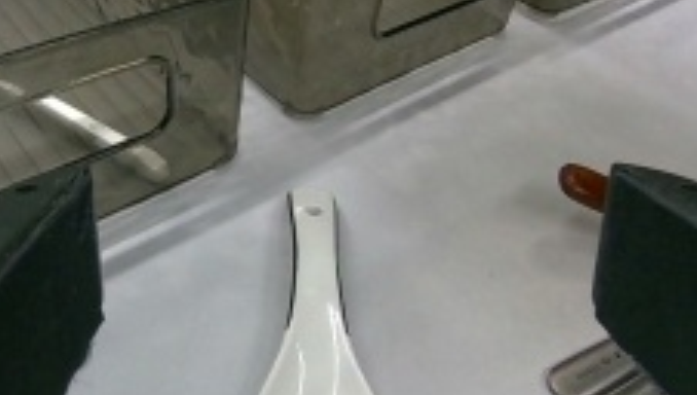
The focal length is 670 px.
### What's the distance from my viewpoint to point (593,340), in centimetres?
22.8 centimetres.

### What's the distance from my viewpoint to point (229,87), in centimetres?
23.1 centimetres.

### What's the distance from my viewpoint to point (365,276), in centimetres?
23.2 centimetres.

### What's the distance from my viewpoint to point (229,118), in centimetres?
24.2 centimetres.

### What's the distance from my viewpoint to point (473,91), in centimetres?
32.1 centimetres.

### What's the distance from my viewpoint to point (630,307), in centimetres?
9.5 centimetres.

